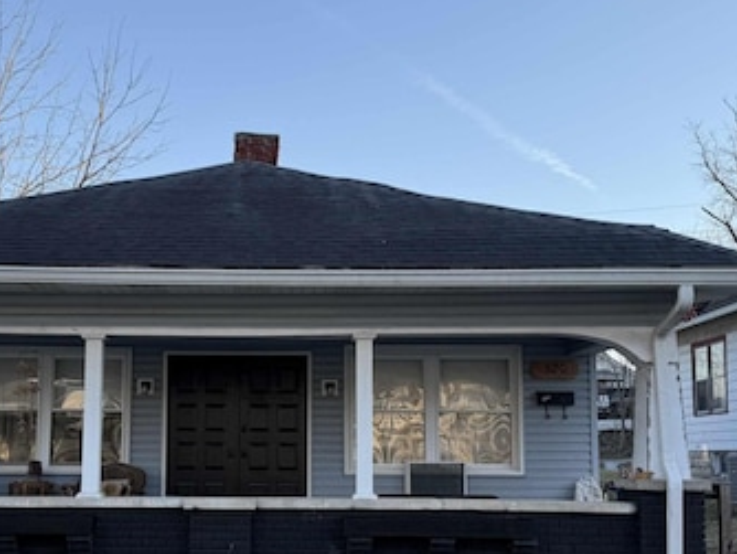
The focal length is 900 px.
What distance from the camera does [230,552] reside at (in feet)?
21.0

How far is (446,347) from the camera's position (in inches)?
366

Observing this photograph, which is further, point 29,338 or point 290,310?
point 29,338

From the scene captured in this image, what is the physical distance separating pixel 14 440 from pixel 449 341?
454cm

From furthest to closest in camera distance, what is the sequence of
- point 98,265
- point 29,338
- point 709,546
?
point 709,546 → point 29,338 → point 98,265

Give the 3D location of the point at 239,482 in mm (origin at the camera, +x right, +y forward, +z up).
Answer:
(-1302, 8889, -2076)

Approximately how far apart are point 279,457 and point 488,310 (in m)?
3.03

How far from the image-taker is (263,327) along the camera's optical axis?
6.95m

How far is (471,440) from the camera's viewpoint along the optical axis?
30.7 ft

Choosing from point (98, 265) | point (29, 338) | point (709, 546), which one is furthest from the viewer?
point (709, 546)

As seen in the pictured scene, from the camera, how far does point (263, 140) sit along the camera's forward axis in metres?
10.9

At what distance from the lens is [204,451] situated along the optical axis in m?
8.89

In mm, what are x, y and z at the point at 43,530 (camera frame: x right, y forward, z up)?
(-2373, 6220, -1849)

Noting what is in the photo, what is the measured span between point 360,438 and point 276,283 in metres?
1.37

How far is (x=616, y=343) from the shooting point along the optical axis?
7.11 metres

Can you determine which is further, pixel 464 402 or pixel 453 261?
pixel 464 402

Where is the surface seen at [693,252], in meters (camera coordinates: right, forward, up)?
(2.48, 7.34, 0.17)

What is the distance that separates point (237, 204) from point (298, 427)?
92.5 inches

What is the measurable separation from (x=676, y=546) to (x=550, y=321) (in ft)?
6.14

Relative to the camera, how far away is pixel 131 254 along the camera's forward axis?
6.73 meters

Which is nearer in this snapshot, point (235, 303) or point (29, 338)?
point (235, 303)

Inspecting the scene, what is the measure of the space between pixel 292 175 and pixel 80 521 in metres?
4.68

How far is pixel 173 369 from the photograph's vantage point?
8971 millimetres
